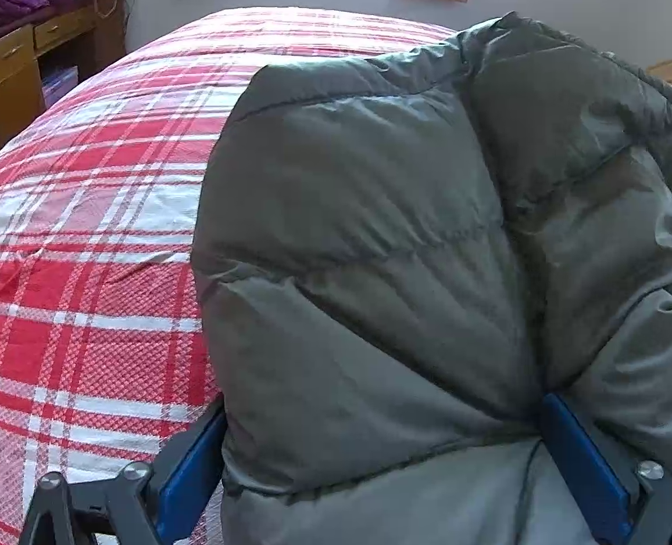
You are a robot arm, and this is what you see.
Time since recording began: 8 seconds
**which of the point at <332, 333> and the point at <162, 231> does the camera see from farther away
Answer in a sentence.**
It would be the point at <162, 231>.

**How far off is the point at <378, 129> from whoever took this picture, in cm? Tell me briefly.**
Approximately 9.5 cm.

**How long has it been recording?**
8 seconds

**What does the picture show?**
A gripper's two blue-padded fingers are at a puffy grey quilted item, with a red and white plaid cloth behind it.

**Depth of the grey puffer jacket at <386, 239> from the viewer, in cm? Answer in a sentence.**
I'd estimate 9.3 cm.

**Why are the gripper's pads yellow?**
The gripper's pads are blue, not yellow.

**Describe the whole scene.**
A puffy, grey quilted item fills much of the view, with a gripper's dark fingers and blue pads on either side of its lower part. Behind it, a red and white plaid cloth covers a broad surface. Wooden furniture with drawers stands in the upper left, near a pale wall.

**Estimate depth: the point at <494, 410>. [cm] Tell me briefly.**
Close to 9.2 cm.

